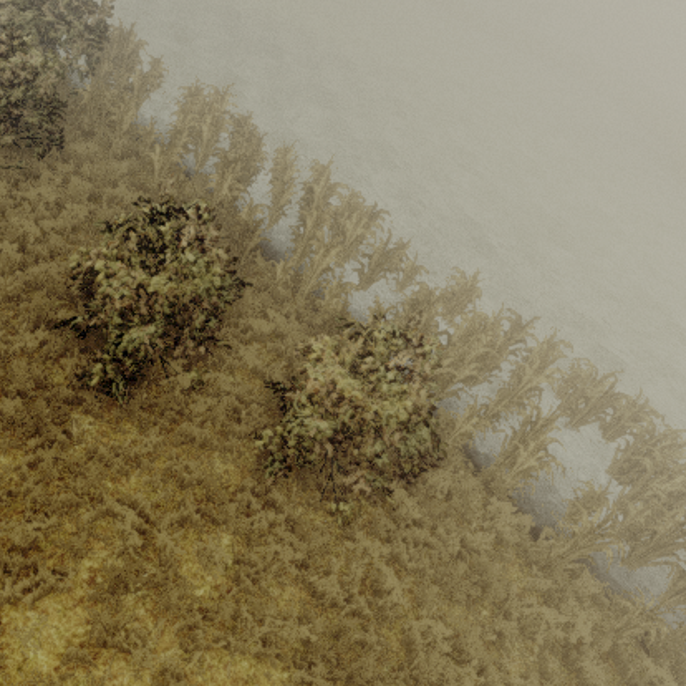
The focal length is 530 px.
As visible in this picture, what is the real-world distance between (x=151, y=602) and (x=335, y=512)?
3038mm

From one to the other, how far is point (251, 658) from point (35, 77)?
10851mm

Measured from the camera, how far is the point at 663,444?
11737mm

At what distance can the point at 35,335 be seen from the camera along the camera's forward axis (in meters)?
7.90

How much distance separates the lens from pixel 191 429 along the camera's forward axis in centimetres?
838

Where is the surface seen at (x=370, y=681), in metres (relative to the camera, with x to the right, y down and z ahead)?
(0.28, 4.16, 7.40)

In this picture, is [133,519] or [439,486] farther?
[439,486]

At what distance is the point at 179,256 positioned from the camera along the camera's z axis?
758cm

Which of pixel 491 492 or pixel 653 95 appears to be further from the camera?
pixel 653 95

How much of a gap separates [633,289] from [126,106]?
746 inches

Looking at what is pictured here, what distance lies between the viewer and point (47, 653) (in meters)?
6.10

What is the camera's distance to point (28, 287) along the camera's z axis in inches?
359

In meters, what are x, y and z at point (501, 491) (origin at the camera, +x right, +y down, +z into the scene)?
(2.69, 2.50, 10.15)

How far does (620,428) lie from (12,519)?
1212cm

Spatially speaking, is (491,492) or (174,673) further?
(491,492)

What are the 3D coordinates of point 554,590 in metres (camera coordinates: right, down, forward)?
(3.25, 3.81, 9.50)

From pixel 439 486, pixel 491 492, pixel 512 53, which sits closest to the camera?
pixel 439 486

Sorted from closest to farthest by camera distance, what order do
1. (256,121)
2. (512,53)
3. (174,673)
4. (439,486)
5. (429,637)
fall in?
(174,673) → (429,637) → (439,486) → (256,121) → (512,53)

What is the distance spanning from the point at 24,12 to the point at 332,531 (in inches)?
546

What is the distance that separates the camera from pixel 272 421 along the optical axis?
953 cm

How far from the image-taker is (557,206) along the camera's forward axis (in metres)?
24.8
